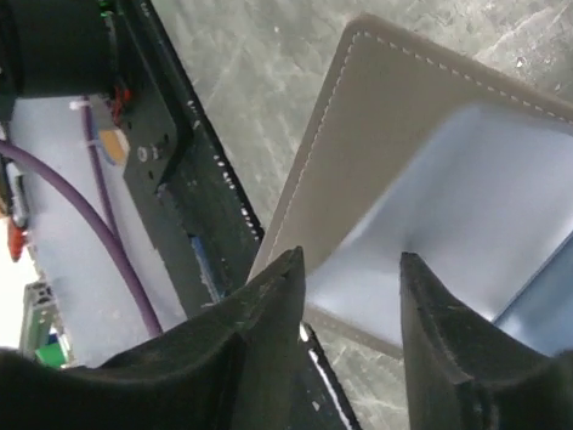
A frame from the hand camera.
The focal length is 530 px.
How much more depth does the surface at (74,261) have than the surface at (546,23)? Use a full sentence. Answer: How much farther the surface at (74,261) is than the surface at (546,23) from the camera: 18.6 inches.
From the camera, how far is the surface at (361,369)? Use a full sentence. Answer: The surface at (361,369) appears at a camera distance of 9.2 inches.
Range to the surface at (299,279)? Use a full sentence. Answer: The depth of the surface at (299,279) is 5.7 inches.
